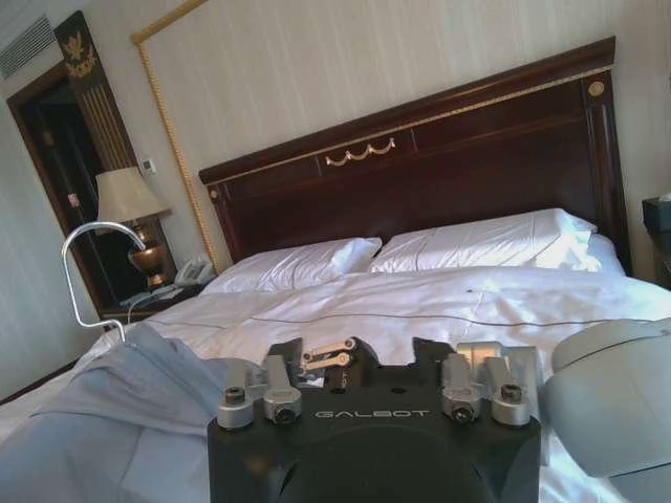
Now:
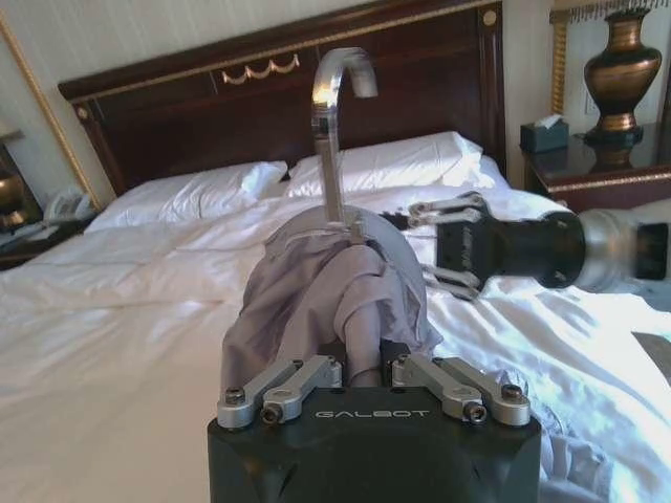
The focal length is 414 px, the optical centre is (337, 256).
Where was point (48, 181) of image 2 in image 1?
[185, 250]
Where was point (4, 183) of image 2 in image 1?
[152, 251]
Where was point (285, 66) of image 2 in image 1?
[382, 148]
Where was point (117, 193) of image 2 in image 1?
[234, 261]
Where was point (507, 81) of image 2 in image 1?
[625, 152]
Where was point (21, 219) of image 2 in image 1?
[160, 281]
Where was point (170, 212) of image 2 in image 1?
[267, 281]
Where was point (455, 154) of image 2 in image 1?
[553, 233]
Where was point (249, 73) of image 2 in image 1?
[349, 156]
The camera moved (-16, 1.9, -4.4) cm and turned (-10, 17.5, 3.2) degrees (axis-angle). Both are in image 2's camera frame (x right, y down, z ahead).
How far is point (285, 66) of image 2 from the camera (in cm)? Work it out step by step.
In image 1: (382, 148)
Lens distortion: small
With the camera's turn undone = (382, 148) rotated by (10, -17.5, -3.2) degrees = (244, 64)
Shift in x = 244 - 285 = -41 px
Pixels from centre = 244 - 337 = -93 px
Depth = (focal length × move right - pixels from centre × move ahead) / shift = (414 × (-16) - (-93) × (-4.4)) / (-41) = (-6624 - 409.2) / (-41) = -7033.2 / (-41) = 171.5 cm
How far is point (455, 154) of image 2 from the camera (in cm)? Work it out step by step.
In image 1: (553, 233)
Lens distortion: small
With the camera's turn undone = (553, 233) rotated by (10, -17.5, -3.2) degrees = (410, 157)
Shift in x = 410 - 455 = -45 px
Pixels from centre = 410 - 337 = 73 px
Depth = (focal length × move right - pixels from centre × move ahead) / shift = (414 × (-16) - 73 × (-4.4)) / (-45) = (-6624 - (-321.2)) / (-45) = -6302.8 / (-45) = 140.1 cm
